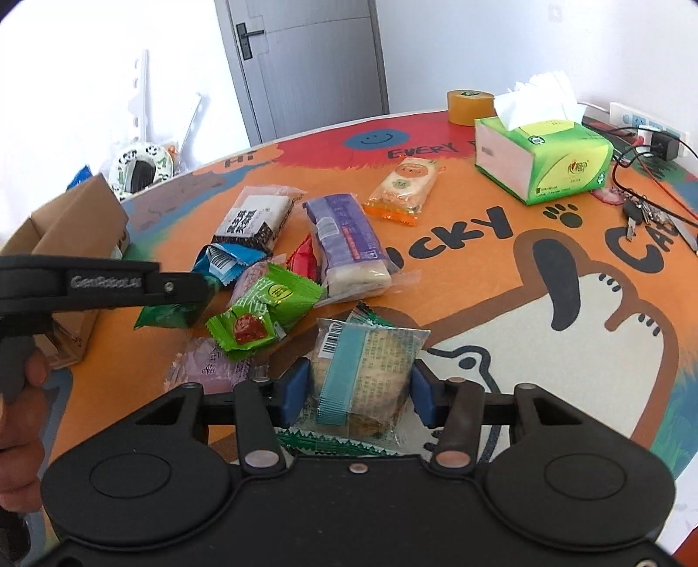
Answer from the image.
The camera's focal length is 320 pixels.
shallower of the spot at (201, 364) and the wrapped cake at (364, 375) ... the wrapped cake at (364, 375)
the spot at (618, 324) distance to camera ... 6.5 inches
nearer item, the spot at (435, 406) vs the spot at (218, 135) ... the spot at (435, 406)
